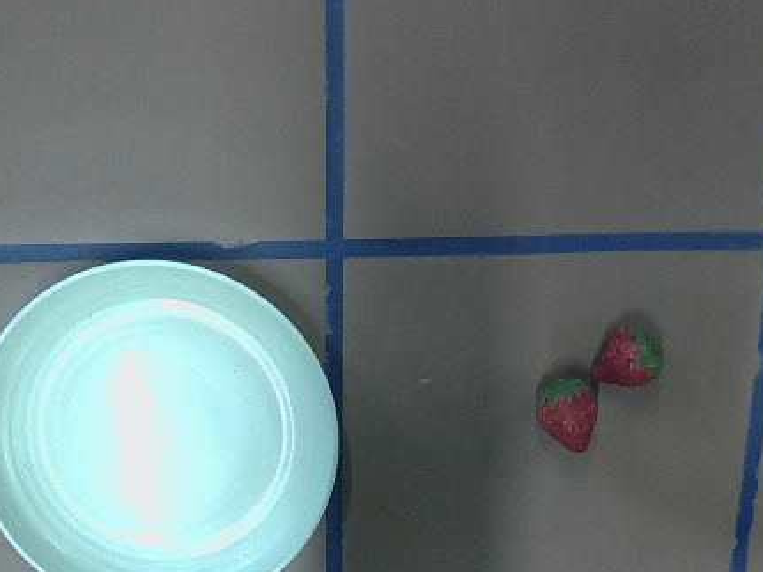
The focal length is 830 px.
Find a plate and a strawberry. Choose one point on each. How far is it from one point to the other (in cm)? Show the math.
Plate: at (156, 429), depth: about 46.4 cm
Strawberry: at (565, 402), depth: about 43.9 cm
Difference across the image: about 22.1 cm
Depth difference = 46.4 - 43.9 = 2.5 cm
Straight-line distance = sqrt(difference across the image^2 + depth difference^2) = sqrt(22.1^2 + 2.5^2) = 22.2 cm
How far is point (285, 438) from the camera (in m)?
0.462
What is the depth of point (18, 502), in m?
0.465
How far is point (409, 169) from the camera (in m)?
0.437
